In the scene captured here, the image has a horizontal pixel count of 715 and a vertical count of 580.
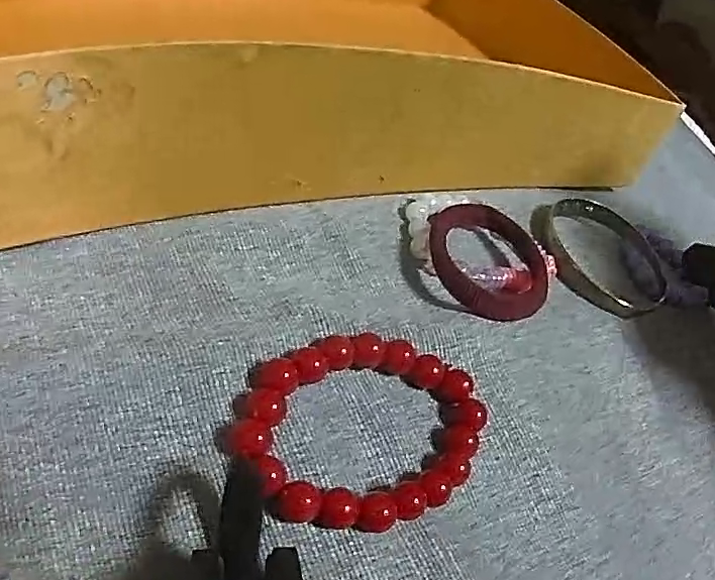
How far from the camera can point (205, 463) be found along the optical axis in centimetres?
13.5

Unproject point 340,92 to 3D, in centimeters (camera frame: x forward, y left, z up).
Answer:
(18.0, 0.3, 6.0)

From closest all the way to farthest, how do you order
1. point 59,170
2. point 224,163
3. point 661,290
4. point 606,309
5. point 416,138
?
1. point 59,170
2. point 224,163
3. point 416,138
4. point 606,309
5. point 661,290

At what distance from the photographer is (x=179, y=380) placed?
0.486ft

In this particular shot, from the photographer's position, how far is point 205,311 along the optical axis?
0.165m

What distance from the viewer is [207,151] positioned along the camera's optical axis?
17.2 cm

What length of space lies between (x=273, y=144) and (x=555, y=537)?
0.456 ft

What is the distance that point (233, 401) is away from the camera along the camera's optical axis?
5.87 inches

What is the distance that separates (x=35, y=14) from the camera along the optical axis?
10.13 inches

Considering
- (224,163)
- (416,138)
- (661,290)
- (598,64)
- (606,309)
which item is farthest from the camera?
(598,64)

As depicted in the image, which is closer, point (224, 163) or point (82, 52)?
point (82, 52)

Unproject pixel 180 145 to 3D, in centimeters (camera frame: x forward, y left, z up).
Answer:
(16.5, 4.7, 4.1)

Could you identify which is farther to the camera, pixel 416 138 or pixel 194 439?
pixel 416 138

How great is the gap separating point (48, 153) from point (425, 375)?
11.7 centimetres

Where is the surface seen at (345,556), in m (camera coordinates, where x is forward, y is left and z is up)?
(0.132, 0.001, -0.060)

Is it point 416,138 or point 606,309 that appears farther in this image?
point 606,309

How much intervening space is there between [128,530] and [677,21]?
0.980m

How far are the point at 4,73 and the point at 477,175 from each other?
18.1cm

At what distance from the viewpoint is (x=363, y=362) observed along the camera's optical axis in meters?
0.168

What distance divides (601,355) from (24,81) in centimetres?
20.2

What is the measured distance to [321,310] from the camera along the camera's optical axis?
17.9 centimetres

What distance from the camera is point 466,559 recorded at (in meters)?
0.142

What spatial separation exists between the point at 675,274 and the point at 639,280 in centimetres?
4.1
